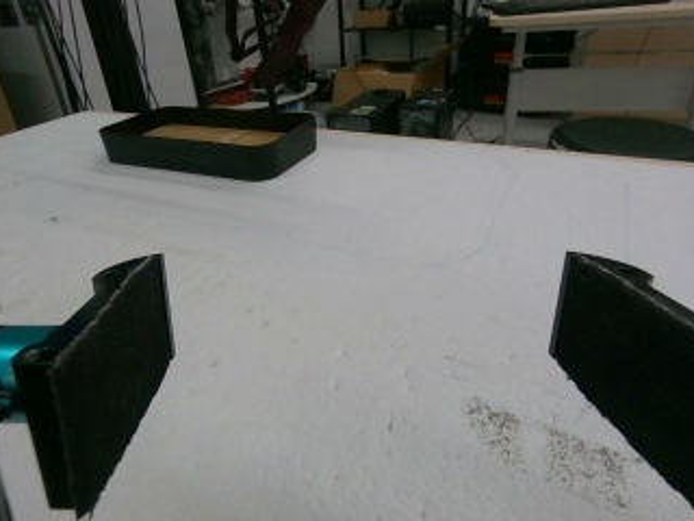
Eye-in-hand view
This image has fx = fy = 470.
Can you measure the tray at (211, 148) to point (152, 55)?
2326 millimetres
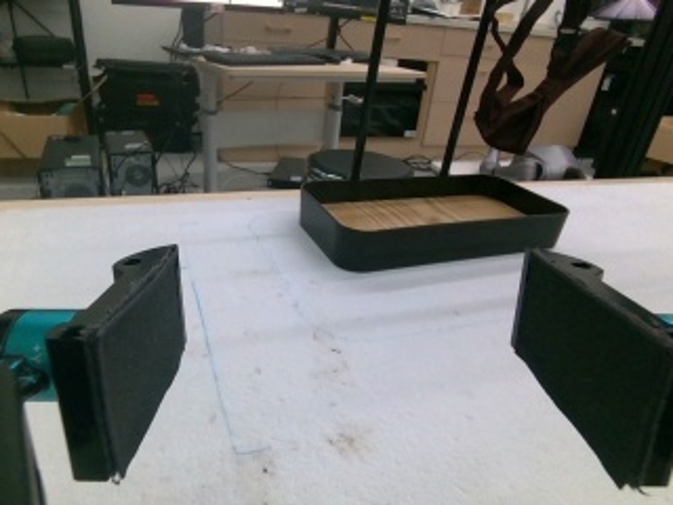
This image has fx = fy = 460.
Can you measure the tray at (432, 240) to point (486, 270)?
47 millimetres
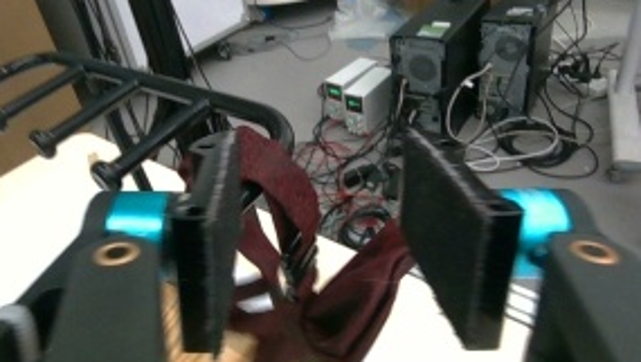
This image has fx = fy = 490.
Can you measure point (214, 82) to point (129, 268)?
2264 millimetres
